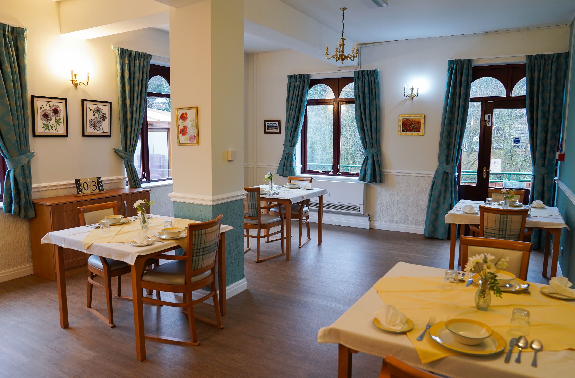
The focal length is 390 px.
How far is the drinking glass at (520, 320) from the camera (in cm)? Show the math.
Edges: (517, 308), (517, 336)
Actual span ~ 12.2 cm
Apparent span = 336 - 308 = 28 px
Distance = focal length * actual span / apparent span = 390 * 12.2 / 28 = 169.9 cm
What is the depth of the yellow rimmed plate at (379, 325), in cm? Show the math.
Edges: (373, 324), (414, 324)
Actual span ~ 17.1 cm
Apparent span = 414 - 373 = 41 px
Distance = focal length * actual span / apparent span = 390 * 17.1 / 41 = 162.7 cm
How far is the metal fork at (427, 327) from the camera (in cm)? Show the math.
Edges: (434, 316), (419, 341)
Actual span ~ 12.4 cm
Apparent span = sqrt((434 - 419)**2 + (341 - 316)**2) = 29 px
Distance = focal length * actual span / apparent span = 390 * 12.4 / 29 = 166.8 cm
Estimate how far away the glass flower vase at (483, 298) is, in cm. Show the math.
Edges: (483, 283), (483, 310)
Actual span ~ 13.1 cm
Apparent span = 310 - 283 = 27 px
Distance = focal length * actual span / apparent span = 390 * 13.1 / 27 = 189.2 cm
